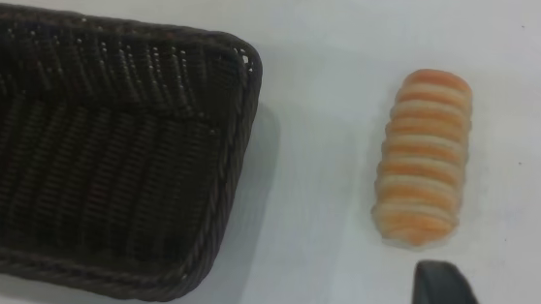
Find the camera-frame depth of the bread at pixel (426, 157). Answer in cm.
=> Its depth is about 43.6 cm.
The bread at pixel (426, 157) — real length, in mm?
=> 144 mm, roughly.
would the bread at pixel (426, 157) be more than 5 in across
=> No.
